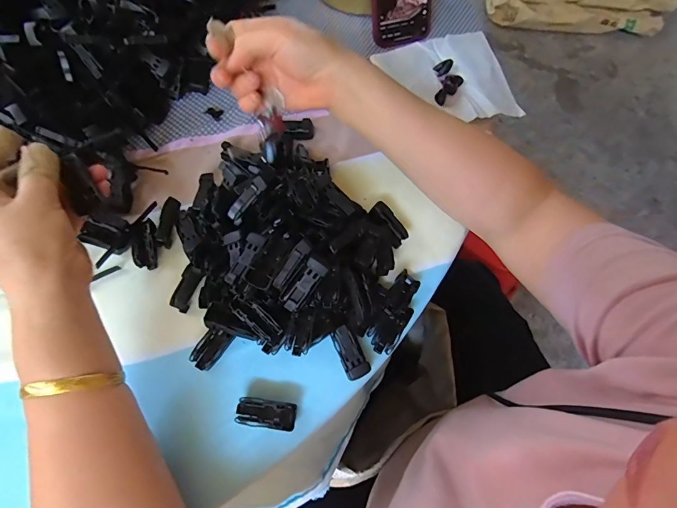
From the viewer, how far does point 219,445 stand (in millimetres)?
297

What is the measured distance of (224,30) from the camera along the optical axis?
30.9cm

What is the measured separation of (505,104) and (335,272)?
0.33 meters

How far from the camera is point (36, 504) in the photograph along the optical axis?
0.22 metres

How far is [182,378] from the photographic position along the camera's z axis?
31.5cm

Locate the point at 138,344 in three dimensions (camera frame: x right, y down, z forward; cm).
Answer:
(-16.7, 7.6, 31.9)

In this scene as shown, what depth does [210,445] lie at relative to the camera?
0.29 m

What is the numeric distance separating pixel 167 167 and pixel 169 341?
0.607 feet

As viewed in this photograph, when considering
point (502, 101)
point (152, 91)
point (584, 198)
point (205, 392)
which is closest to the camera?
point (205, 392)

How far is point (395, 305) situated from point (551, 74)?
1818 millimetres

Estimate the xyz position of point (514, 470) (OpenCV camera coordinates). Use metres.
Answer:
(0.110, 0.135, 0.238)

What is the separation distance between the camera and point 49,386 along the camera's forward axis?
22.8cm

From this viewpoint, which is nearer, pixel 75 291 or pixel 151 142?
pixel 75 291

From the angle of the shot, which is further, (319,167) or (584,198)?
(584,198)

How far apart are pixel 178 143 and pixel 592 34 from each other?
214.4cm

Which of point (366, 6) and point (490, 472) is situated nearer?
point (490, 472)

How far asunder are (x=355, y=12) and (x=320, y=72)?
28.5 centimetres

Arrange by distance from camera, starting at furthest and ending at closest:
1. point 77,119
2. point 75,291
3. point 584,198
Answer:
point 584,198, point 77,119, point 75,291

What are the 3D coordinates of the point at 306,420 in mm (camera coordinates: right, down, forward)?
(-26, 136, 313)

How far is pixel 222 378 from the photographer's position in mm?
319

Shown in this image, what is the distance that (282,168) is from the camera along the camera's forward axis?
1.267 feet

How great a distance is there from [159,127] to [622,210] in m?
1.55

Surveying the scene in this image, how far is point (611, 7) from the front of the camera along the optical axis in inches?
70.28
